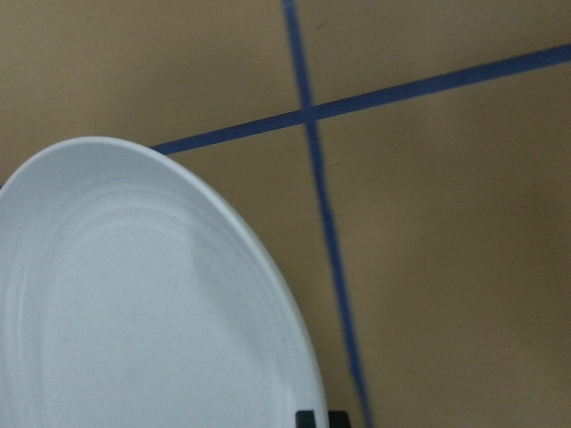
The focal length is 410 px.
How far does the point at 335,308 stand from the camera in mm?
308

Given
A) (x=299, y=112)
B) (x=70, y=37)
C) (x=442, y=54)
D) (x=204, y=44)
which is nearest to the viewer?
(x=442, y=54)

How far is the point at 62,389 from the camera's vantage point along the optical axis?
22.6cm

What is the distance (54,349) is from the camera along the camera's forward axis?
228 millimetres

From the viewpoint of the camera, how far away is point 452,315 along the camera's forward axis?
278 mm

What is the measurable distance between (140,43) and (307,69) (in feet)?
0.504

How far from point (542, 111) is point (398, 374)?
19.8 centimetres

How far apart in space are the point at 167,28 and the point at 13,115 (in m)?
0.207

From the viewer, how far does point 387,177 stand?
28.1 centimetres

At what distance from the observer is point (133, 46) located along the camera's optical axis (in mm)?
350

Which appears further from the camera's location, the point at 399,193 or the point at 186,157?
the point at 186,157

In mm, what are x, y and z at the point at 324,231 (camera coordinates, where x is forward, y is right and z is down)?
(304, 28, 14)

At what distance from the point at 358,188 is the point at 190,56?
0.561 feet

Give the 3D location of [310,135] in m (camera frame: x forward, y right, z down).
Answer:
(0.299, 0.017, -0.056)

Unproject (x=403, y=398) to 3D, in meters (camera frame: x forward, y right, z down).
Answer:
(0.299, 0.085, 0.135)

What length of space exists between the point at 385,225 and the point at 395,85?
0.308 ft

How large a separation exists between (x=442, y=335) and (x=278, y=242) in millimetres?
133

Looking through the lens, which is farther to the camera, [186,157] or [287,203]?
[186,157]

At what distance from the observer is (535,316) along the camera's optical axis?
260mm

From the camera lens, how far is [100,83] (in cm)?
36.8

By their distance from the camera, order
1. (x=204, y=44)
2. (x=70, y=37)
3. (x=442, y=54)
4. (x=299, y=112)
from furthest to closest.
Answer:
(x=70, y=37) > (x=204, y=44) > (x=299, y=112) > (x=442, y=54)

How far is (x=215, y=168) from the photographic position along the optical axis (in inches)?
13.00
